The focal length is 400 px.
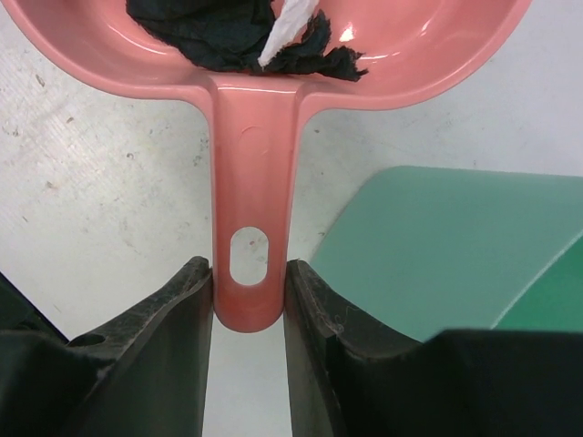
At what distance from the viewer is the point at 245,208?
124 millimetres

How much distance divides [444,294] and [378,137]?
245 mm

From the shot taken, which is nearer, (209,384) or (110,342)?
(110,342)

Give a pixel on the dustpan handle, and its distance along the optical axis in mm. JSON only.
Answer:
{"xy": [253, 173], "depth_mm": 120}

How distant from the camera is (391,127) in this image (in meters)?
0.416

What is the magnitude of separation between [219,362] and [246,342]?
0.038m

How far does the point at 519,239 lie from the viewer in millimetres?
189

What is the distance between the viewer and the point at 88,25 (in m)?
0.111

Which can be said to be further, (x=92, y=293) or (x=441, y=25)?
(x=92, y=293)

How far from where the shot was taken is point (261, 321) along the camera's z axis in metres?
0.139

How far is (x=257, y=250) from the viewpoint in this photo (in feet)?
1.364

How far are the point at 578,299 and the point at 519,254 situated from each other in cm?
22.5

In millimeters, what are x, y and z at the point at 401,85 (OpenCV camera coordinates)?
(31, -38, 116)

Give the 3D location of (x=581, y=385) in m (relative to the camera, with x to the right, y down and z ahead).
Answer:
(0.023, 0.013, 0.033)

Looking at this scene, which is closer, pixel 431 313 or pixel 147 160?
pixel 431 313

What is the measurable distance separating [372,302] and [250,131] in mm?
173

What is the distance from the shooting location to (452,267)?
0.694 feet

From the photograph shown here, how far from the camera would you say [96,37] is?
0.112m
